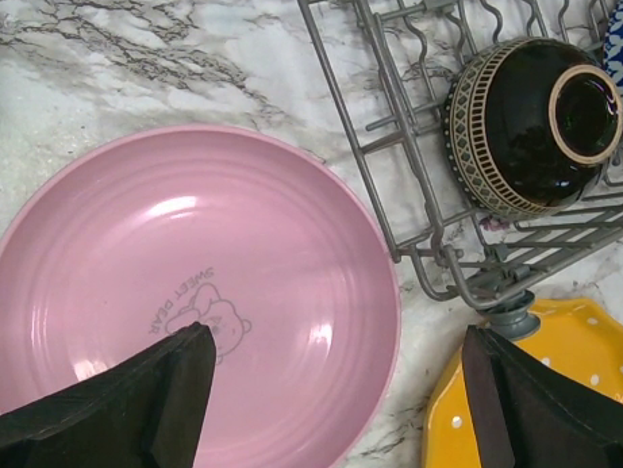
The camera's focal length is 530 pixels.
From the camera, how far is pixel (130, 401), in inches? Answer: 3.8 in.
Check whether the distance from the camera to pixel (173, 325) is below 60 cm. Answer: Yes.
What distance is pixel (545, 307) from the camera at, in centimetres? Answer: 33.6 cm.
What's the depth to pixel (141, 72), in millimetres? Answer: 288 mm.
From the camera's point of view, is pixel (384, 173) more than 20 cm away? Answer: Yes.
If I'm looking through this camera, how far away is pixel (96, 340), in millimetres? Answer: 272 mm.
